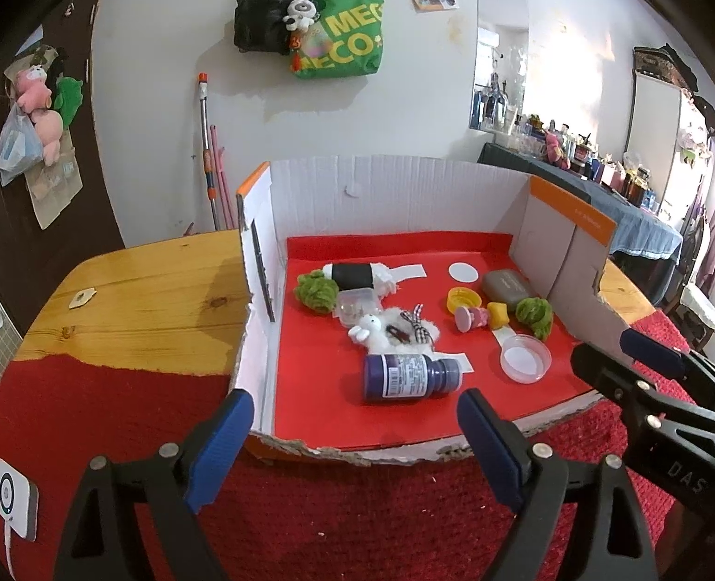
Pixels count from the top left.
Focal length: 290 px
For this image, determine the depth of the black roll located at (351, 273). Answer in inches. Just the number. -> 9.1
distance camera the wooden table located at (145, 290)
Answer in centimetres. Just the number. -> 26.2
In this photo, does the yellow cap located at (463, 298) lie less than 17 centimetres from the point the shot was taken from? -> No.
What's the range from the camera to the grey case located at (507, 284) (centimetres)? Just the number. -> 23.4
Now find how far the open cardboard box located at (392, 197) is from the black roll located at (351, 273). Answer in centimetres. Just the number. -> 8.9
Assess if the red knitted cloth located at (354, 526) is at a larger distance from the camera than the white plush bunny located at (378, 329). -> No.
